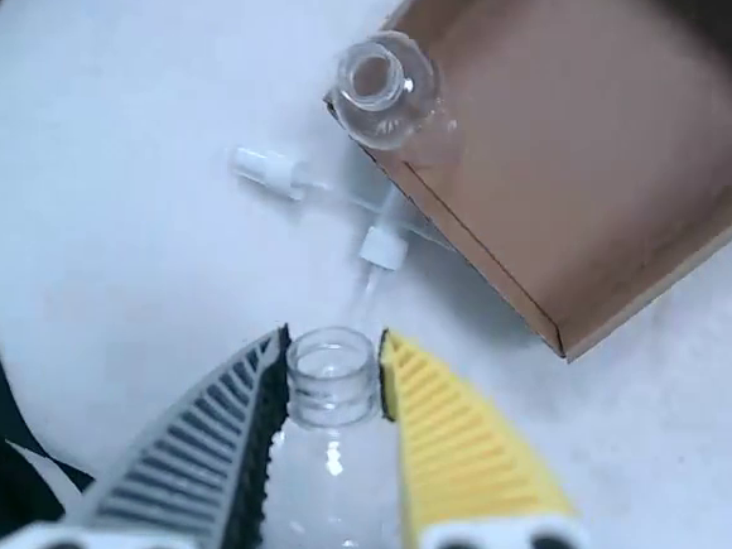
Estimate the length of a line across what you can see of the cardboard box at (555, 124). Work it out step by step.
Physical size ≈ 16.5 cm
Endpoints: (436, 223), (701, 4)
Size in pixels = sqrt((701 - 436)^2 + (223 - 4)^2) = 344 px
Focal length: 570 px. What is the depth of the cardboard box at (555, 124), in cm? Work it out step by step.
Distance from the camera = focal length * physical size / size in pixels = 570 * 16.5 / 344 = 27.3 cm
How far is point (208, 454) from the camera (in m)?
0.093
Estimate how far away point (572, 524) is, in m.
0.079
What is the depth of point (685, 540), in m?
0.289
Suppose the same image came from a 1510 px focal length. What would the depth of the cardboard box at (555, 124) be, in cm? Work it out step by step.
Distance from the camera = focal length * physical size / size in pixels = 1510 * 16.5 / 344 = 72.4 cm
